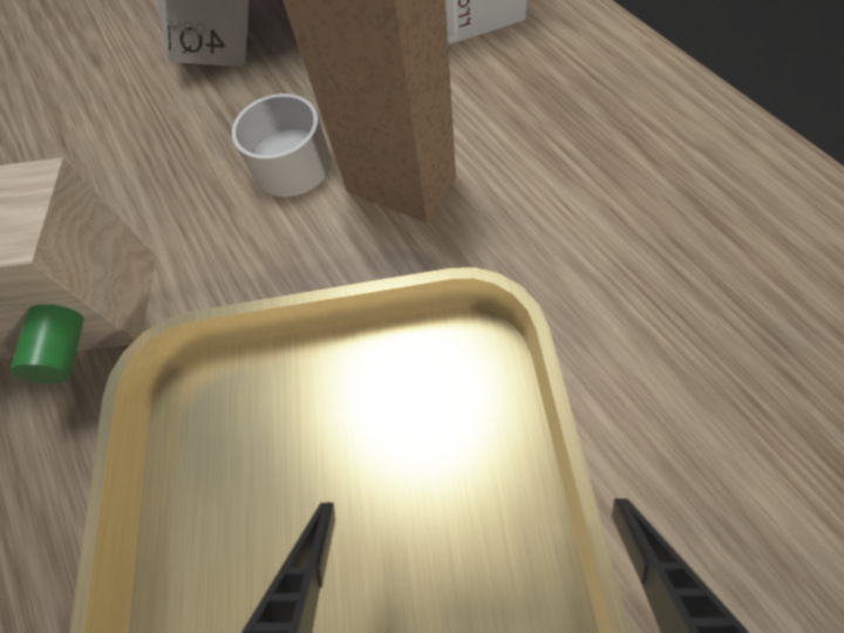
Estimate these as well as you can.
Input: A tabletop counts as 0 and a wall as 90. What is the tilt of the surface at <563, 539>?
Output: about 0 deg
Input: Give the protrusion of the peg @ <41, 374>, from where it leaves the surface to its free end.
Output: about 2.1 centimetres
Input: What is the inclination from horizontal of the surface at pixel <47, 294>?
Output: about 90 deg
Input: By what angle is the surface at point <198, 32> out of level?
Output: about 90 deg
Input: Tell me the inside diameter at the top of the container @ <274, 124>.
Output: about 3.3 centimetres
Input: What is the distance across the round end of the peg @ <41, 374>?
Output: about 1.7 centimetres
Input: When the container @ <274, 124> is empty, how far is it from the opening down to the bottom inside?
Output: about 1.8 centimetres
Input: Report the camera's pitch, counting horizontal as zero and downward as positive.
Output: about 63 deg
